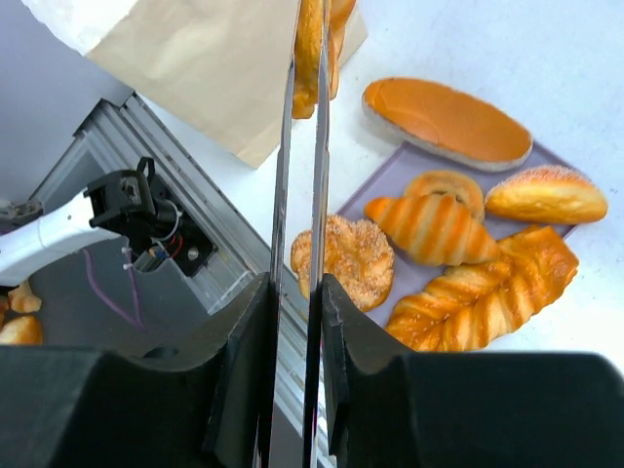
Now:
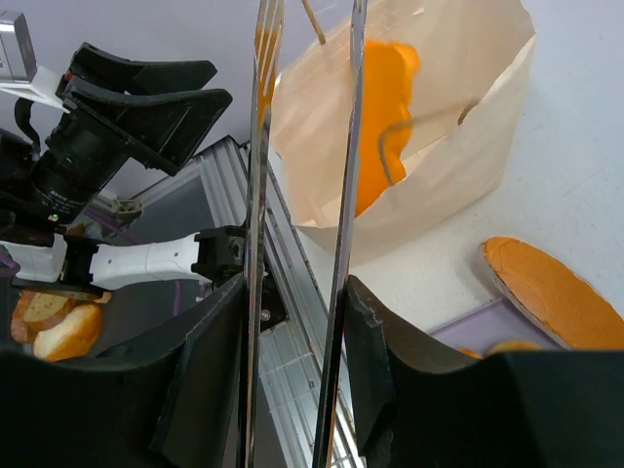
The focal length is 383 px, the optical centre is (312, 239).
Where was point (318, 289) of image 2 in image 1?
[237, 211]
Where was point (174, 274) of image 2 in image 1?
[76, 240]
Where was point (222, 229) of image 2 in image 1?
[110, 175]
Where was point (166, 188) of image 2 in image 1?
[59, 176]
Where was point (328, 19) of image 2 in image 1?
out of view
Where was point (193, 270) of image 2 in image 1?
[93, 225]
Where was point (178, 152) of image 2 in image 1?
moved
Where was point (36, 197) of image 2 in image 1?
moved
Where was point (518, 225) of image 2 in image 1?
[397, 73]
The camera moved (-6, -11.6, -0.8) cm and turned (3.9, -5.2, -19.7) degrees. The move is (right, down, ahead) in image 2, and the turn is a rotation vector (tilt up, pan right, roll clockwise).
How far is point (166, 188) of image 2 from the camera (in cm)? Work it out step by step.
Same point in image 1: (59, 176)
Lens distortion: small
With the camera's turn undone = (59, 176) rotated by (-3.9, 5.2, 19.7) degrees = (138, 134)
Parallax in y = 134 - 188 = -54 px
Pixels from centre = 134 - 239 = -105 px
Depth = (focal length · move down - pixels from centre · move ahead) / parallax = (383 · (-11.6) - (-105) · (-0.8)) / (-54) = (-4442.8 - 84) / (-54) = -4526.8 / (-54) = 83.8 cm
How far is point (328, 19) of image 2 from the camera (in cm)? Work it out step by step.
Same point in image 1: out of view, so can't triangulate
Depth ≈ 64.3 cm
